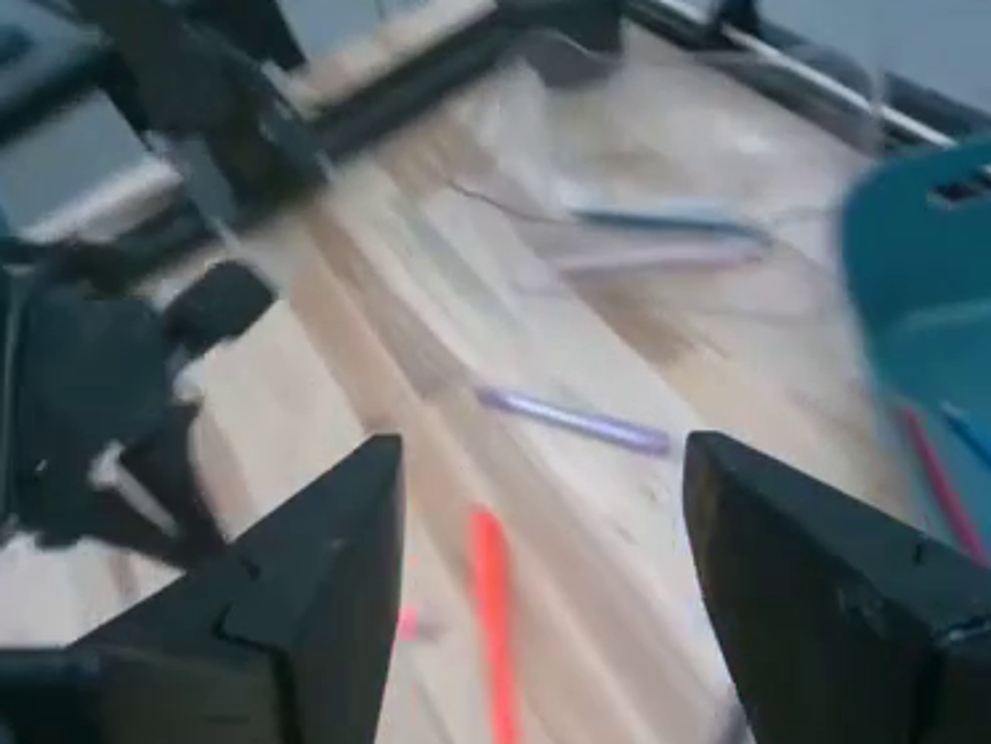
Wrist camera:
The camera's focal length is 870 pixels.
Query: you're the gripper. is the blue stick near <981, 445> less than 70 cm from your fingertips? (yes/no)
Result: Yes
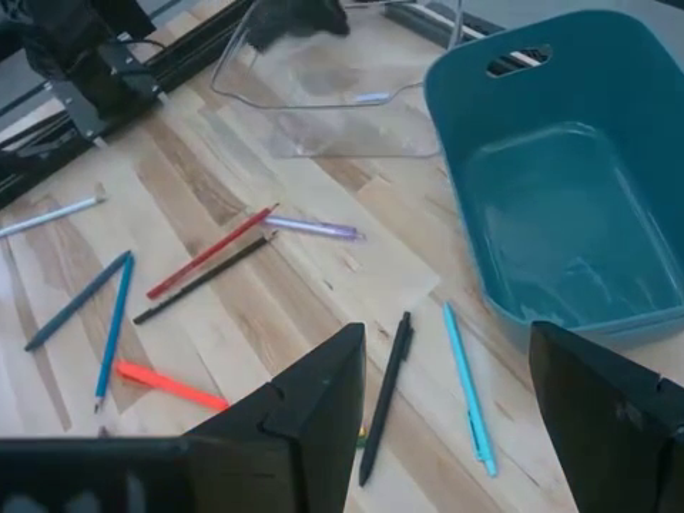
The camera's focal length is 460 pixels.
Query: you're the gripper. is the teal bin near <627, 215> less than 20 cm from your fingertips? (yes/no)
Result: No
